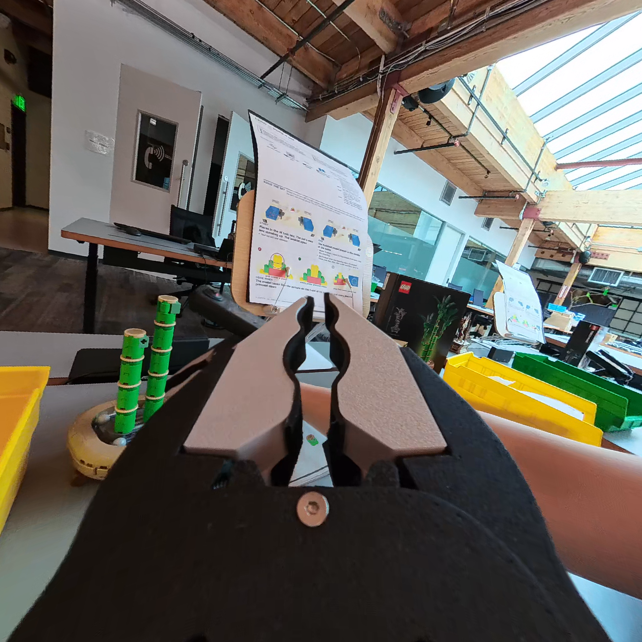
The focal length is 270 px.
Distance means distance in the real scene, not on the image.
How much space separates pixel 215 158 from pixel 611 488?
4847mm

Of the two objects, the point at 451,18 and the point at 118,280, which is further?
the point at 118,280

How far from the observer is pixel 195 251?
5.494 ft

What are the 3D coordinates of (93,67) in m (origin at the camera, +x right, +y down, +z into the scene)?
(-2.571, -2.861, 3.039)

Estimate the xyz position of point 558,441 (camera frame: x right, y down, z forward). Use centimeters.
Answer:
(20.5, 10.4, 23.2)

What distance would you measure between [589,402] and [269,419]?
852 millimetres

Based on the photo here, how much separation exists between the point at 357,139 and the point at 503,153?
2.47 m

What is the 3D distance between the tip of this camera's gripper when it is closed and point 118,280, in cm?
392.5

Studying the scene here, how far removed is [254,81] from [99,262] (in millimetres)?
3282

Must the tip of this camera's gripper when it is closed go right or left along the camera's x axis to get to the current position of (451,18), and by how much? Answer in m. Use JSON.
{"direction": "right", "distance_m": 1.172}

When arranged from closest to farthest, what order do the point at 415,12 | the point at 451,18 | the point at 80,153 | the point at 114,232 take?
the point at 114,232, the point at 451,18, the point at 415,12, the point at 80,153

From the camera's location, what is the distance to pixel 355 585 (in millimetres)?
41

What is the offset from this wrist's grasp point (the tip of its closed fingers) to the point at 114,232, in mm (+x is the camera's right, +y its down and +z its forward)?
(-1151, -476, 1348)

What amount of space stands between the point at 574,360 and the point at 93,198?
4.96 meters

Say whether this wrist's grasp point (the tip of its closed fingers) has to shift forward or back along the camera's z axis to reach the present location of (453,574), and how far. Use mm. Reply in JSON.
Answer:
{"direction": "back", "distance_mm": 110}

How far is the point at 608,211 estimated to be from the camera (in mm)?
4885

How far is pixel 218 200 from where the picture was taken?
383.3 cm

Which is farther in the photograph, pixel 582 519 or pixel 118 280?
pixel 118 280

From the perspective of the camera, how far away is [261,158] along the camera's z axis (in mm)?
507

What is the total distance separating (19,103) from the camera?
4.87 meters

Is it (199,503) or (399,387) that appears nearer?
(199,503)

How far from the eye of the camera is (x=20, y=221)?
14.849 ft

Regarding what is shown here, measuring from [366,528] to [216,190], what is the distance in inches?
188.04

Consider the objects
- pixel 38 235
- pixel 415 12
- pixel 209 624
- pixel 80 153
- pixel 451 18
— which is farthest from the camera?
pixel 38 235

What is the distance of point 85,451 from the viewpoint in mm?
231

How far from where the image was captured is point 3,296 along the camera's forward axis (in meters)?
2.07

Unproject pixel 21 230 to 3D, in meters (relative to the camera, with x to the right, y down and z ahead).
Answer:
(-4.488, -1.349, 4.033)
